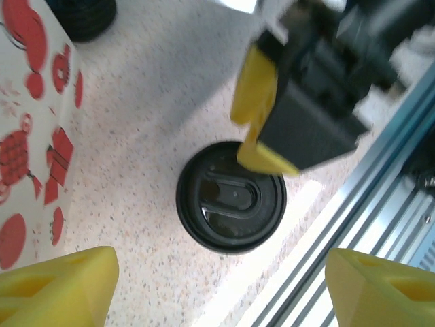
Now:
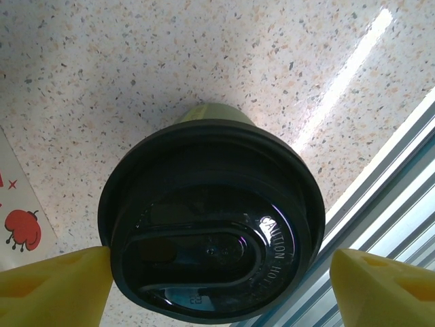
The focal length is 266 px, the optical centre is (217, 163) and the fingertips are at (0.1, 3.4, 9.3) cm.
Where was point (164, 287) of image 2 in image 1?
[207, 209]
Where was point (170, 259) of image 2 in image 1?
[215, 198]
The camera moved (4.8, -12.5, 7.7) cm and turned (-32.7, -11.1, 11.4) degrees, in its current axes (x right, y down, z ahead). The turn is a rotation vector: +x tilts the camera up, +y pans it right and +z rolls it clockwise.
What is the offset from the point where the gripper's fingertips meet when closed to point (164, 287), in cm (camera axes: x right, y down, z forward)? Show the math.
Same point in image 1: (207, 209)
Lens distortion: small
Without the rotation = (207, 209) rotated by (32.7, 11.1, -11.4) degrees = (255, 46)
Parallax in y = 46 − 287 = -241 px
Pixels from centre = 46 − 163 = -117 px
Depth = (focal length × move down − pixels from centre × move ahead) / parallax = (266 × (-12.5) − (-117) × 7.7) / (-241) = (-3325 − (-900.9)) / (-241) = -2424.1 / (-241) = 10.1 cm
Right of the camera = (x − centre x) × depth / focal length = (164 − 217) × 10.1 / 266 = -2.0 cm
Down from the camera = (y − centre y) × depth / focal length = (287 − 163) × 10.1 / 266 = 4.7 cm
From the fingertips = (right, down, depth) − fingertips = (-2.0, 4.7, 10.1) − (0.1, 3.4, 9.3) = (-2.1, 1.3, 0.8) cm
If I closed now, would that point be between the fingertips? maybe
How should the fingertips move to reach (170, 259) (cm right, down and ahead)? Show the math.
Same point in image 1: (215, 198)
Lens distortion: small
Without the rotation = (215, 198) rotated by (32.7, 11.1, -11.4) degrees = (262, 31)
Parallax in y = 31 − 259 = -228 px
Pixels from centre = 31 − 163 = -132 px
Depth = (focal length × move down − pixels from centre × move ahead) / parallax = (266 × (-12.5) − (-132) × 7.7) / (-228) = (-3325 − (-1016.4)) / (-228) = -2308.6 / (-228) = 10.1 cm
Right of the camera = (x − centre x) × depth / focal length = (170 − 217) × 10.1 / 266 = -1.8 cm
Down from the camera = (y − centre y) × depth / focal length = (259 − 163) × 10.1 / 266 = 3.6 cm
From the fingertips = (right, down, depth) − fingertips = (-1.8, 3.6, 10.1) − (0.1, 3.4, 9.3) = (-1.9, 0.2, 0.8) cm
If I closed now, would that point be between the fingertips? maybe
